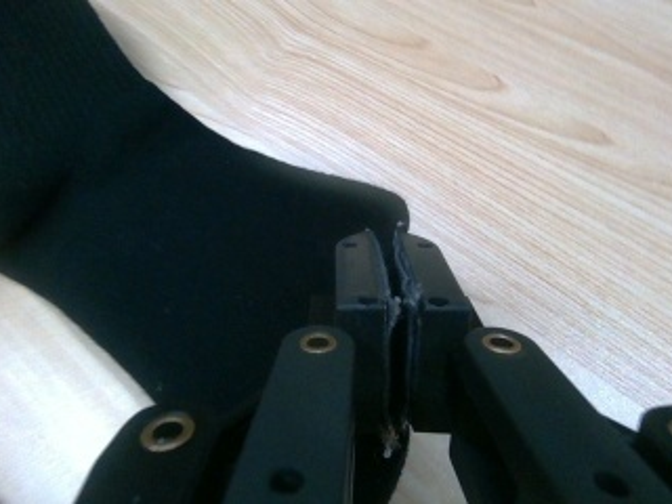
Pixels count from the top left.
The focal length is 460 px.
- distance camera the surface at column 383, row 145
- Looks like 18.7 centimetres.
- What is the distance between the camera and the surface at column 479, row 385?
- Looks like 6.4 centimetres.
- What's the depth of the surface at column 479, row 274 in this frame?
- Around 16.0 centimetres.
